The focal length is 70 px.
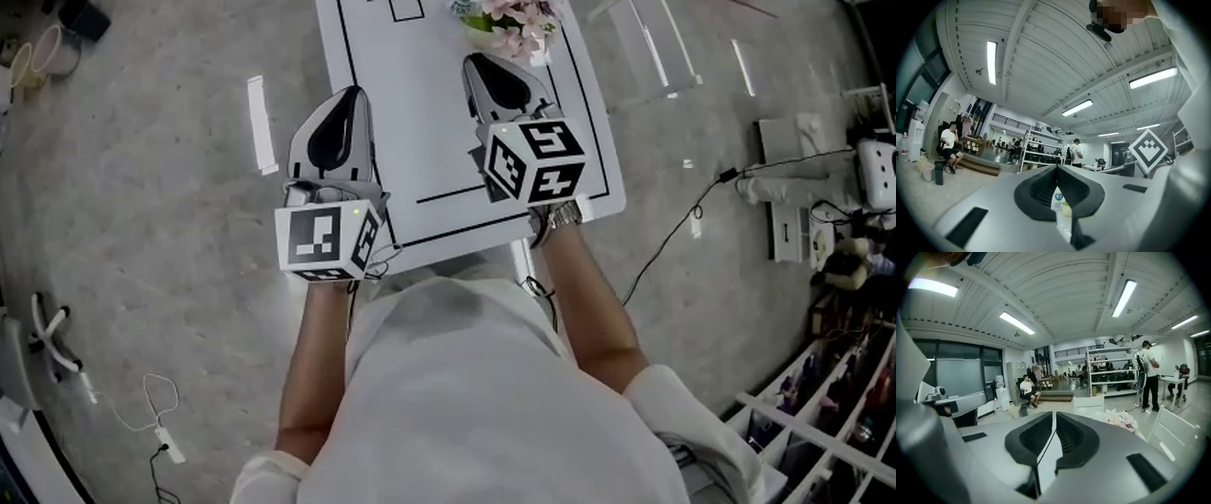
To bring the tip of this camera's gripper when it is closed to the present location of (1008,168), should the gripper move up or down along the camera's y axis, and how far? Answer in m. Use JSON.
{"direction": "down", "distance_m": 1.603}

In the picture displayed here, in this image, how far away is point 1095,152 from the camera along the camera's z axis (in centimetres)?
488.6

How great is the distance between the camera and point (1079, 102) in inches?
94.42

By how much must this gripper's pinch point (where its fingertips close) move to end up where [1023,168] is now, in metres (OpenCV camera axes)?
(-1.130, 1.408, 2.232)

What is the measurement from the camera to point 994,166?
2.04 metres

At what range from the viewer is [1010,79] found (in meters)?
1.80

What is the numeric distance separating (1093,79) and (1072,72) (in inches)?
21.65

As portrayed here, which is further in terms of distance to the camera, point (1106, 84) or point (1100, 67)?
point (1106, 84)

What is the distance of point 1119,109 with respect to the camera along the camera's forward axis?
2.21 m

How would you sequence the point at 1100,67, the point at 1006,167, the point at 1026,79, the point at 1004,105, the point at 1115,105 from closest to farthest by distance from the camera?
the point at 1100,67 < the point at 1026,79 < the point at 1115,105 < the point at 1006,167 < the point at 1004,105

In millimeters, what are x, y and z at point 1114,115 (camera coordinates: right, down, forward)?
(2464, -534, 2560)

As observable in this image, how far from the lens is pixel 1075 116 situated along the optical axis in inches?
103.60

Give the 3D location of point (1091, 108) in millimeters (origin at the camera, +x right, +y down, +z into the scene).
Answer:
(1381, -732, 2595)

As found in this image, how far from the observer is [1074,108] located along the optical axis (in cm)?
219.8

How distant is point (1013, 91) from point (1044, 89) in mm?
1153

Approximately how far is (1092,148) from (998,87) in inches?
254.53

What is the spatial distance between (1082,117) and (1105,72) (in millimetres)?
1781

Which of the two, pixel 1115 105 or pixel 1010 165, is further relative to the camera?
pixel 1010 165

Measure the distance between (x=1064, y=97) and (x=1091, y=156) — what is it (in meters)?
4.81

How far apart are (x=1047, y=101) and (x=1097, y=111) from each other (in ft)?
6.58

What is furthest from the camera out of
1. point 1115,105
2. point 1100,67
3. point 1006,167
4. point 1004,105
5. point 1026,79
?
point 1004,105

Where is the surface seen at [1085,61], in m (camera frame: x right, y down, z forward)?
(0.616, -1.345, 1.131)

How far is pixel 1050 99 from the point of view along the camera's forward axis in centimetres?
254.4

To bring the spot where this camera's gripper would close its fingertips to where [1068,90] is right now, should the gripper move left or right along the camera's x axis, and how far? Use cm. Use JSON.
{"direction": "right", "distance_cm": 36.7}

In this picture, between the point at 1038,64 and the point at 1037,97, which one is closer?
the point at 1038,64

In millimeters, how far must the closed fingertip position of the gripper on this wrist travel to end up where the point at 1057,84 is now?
2142

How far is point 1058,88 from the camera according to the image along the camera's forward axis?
2019mm
